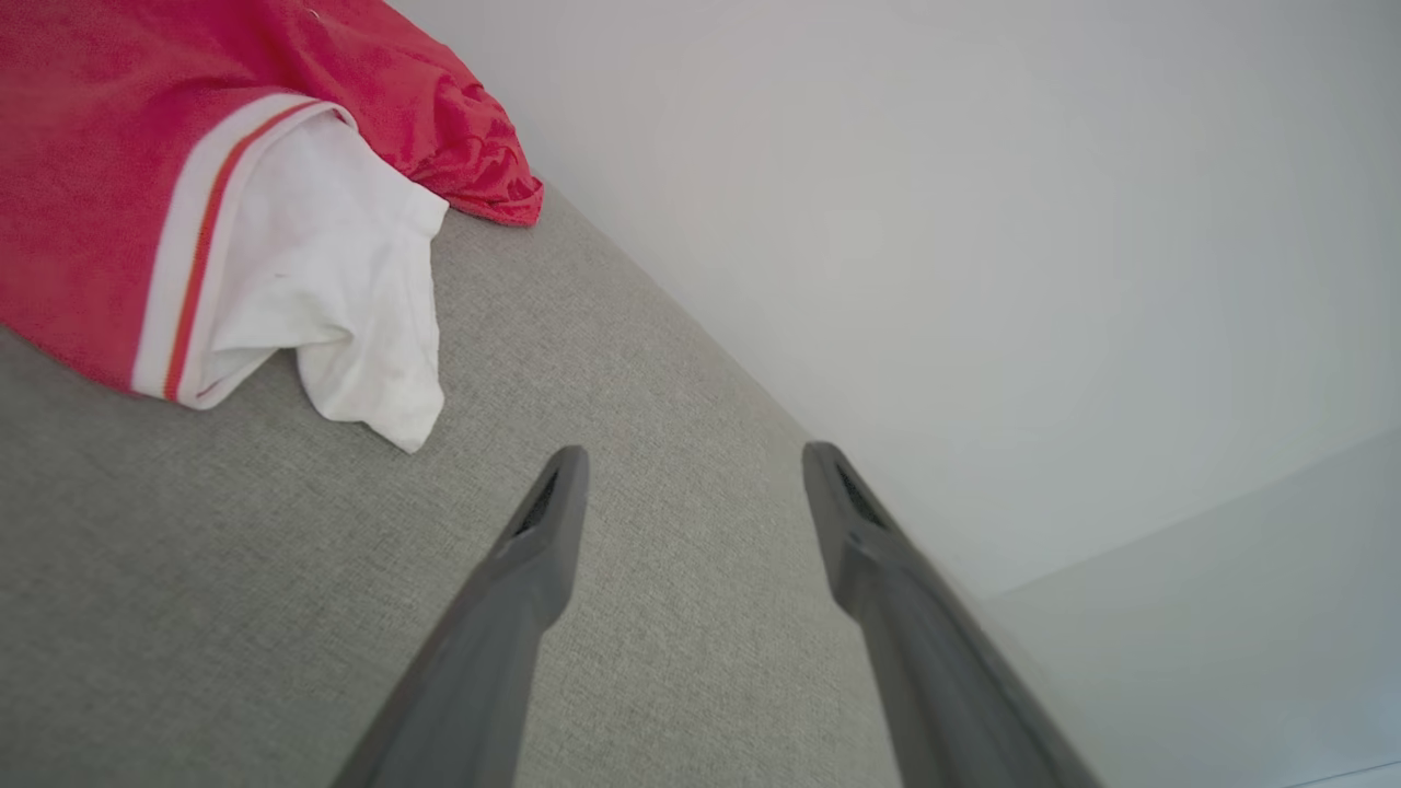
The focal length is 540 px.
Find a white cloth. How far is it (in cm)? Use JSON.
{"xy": [328, 275], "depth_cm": 16.5}
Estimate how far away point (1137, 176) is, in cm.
47.1
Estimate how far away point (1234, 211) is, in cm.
47.2
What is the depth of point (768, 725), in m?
0.236
